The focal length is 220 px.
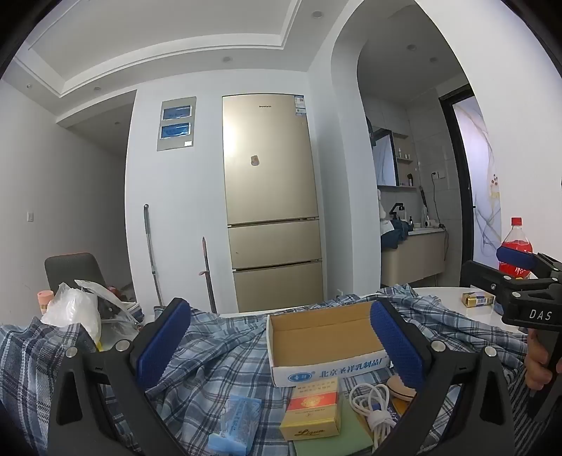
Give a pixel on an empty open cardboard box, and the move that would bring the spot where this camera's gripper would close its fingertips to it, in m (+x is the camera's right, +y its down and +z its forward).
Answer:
[323,336], offset (0.083, 0.161, 0.254)

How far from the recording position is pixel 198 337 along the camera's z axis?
1.214 ft

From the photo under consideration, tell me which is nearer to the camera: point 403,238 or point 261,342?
point 261,342

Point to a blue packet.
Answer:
(235, 424)

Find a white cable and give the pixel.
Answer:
[380, 419]

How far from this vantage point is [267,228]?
1.201m

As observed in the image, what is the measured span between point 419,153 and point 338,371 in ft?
8.180

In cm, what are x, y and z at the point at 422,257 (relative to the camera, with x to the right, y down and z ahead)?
(116.0, 16.8, 149.0)

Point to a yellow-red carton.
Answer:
[312,410]

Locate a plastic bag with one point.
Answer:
(73, 308)

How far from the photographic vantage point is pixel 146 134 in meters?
1.467

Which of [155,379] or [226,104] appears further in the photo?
[226,104]

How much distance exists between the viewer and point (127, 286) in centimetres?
301.7

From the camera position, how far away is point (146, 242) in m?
1.528

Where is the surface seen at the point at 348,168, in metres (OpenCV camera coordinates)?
(0.460, -0.465, 1.363)

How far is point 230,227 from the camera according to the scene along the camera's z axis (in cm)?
116.6

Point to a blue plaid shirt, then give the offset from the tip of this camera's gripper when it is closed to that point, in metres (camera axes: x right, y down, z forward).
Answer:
(210, 357), offset (-0.115, 0.165, 0.171)

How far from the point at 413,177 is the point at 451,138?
644mm

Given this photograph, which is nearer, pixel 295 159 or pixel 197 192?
pixel 295 159

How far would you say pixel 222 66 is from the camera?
1.508m

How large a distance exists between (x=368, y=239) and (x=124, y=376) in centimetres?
152.0

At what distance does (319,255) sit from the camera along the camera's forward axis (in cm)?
126.7

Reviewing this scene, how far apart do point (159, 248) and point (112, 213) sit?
7.137ft
